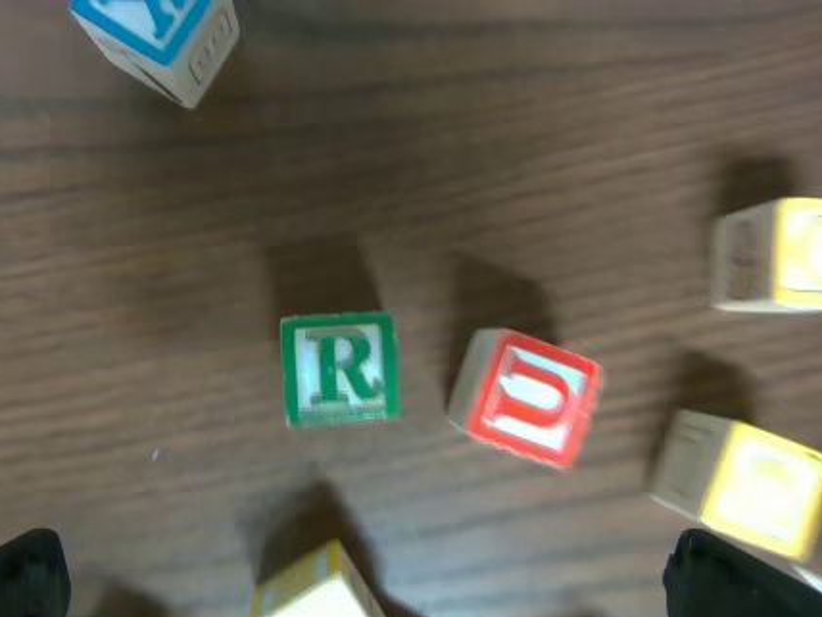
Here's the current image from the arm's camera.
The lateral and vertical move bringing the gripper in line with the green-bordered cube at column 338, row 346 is 0.2 inches left and 0.0 inches up.
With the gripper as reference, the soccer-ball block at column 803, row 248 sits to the right.
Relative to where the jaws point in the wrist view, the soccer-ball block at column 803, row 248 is 0.9 inches up.
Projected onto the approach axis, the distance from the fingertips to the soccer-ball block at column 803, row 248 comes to 3.6 inches.
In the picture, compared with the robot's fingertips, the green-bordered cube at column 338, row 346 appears higher.
